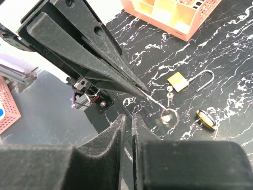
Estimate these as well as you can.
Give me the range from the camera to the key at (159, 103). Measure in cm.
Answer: 54.8 centimeters
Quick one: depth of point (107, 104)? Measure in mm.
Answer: 624 millimeters
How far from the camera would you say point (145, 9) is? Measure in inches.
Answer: 26.4 inches
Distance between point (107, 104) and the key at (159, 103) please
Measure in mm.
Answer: 189 millimeters
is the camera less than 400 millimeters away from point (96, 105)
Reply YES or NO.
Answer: NO
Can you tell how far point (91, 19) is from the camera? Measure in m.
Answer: 0.160 meters
